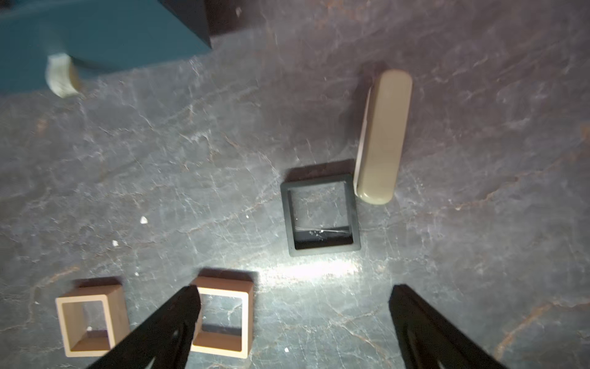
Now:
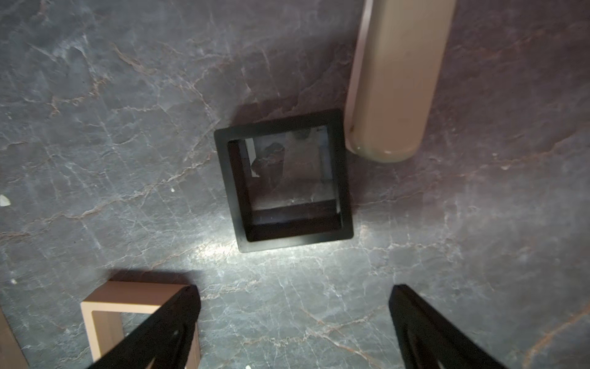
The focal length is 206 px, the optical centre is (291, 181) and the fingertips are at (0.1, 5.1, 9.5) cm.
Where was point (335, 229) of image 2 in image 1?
[349, 244]
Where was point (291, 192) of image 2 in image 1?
[321, 220]
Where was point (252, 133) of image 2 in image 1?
[301, 185]
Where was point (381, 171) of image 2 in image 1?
[378, 209]
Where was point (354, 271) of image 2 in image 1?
[363, 276]
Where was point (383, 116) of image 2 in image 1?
[373, 181]
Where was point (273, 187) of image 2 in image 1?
[309, 217]
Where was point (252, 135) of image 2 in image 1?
[299, 186]
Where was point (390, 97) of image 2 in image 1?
[376, 172]
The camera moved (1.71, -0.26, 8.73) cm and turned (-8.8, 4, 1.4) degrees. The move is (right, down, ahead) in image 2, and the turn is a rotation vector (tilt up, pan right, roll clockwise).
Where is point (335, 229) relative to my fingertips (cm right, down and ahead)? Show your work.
In image 1: (349, 244)
Lens distortion: small, but non-square pixels can throw off triangulation
Depth by eye ≈ 12.2 cm
Right of the camera = (x − centre x) × depth ÷ focal length = (335 − 291) × 12.2 ÷ 206 = 2.6 cm
Down from the camera = (y − centre y) × depth ÷ focal length = (229 − 181) × 12.2 ÷ 206 = 2.8 cm
Offset = (right, down, depth) − fingertips = (2.6, 2.8, 12.2) − (0.1, 5.1, 9.5) = (2.5, -2.3, 2.7) cm
Would the fingertips close on that exact spot? no
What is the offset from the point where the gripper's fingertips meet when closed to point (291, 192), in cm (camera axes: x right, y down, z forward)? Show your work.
In image 1: (321, 220)
Lens distortion: small
Corrected for the turn = (321, 220) rotated by (8.8, -4, -1.4) degrees = (307, 187)
Shift in x = 307 − 291 = 16 px
Pixels from centre = 307 − 291 = 16 px
Depth = (focal length × move right − pixels from centre × move ahead) ÷ shift = (206 × 1.71 − 16 × 8.73) ÷ 16 = (352.26 − 139.68) ÷ 16 = 212.58 ÷ 16 = 13.3 cm
Right of the camera = (x − centre x) × depth ÷ focal length = (291 − 291) × 13.3 ÷ 206 = 0.0 cm
Down from the camera = (y − centre y) × depth ÷ focal length = (192 − 181) × 13.3 ÷ 206 = 0.7 cm
Offset = (right, down, depth) − fingertips = (0.0, 0.7, 13.3) − (0.1, 5.1, 9.5) = (-0.1, -4.4, 3.8) cm
Would the fingertips close on that exact spot? no
